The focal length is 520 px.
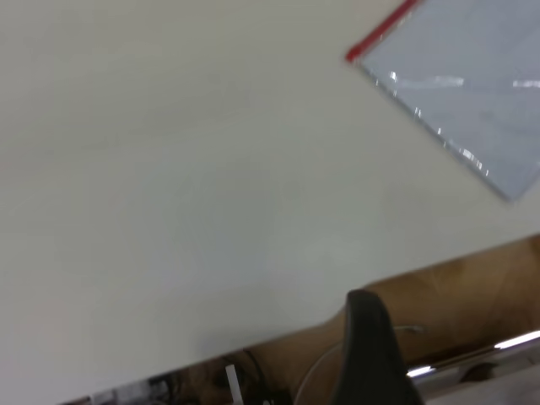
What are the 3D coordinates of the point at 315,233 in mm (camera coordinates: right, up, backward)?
(42, -26, -534)

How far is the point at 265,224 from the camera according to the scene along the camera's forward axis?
53.5 cm

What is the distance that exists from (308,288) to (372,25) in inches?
11.74

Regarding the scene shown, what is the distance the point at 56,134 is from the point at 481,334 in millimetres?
1119

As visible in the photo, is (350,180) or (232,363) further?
(232,363)

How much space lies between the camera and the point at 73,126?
554mm

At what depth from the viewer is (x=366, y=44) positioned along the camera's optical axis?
0.57 metres

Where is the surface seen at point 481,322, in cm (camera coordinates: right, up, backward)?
(51.3, -28.5, -130.1)

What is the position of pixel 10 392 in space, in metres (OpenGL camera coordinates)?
(-0.256, -0.178, -0.504)

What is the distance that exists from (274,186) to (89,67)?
0.789 ft

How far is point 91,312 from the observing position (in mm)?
518

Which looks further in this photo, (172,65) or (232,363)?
(232,363)

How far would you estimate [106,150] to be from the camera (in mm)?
549

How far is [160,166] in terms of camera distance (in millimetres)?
546

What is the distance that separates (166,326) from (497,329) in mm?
1039

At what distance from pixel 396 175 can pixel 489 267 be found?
91.6 cm

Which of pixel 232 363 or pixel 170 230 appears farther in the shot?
pixel 232 363

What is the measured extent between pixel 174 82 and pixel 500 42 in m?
0.36

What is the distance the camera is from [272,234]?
1.749 feet

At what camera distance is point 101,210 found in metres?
0.54

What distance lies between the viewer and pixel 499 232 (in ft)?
1.75
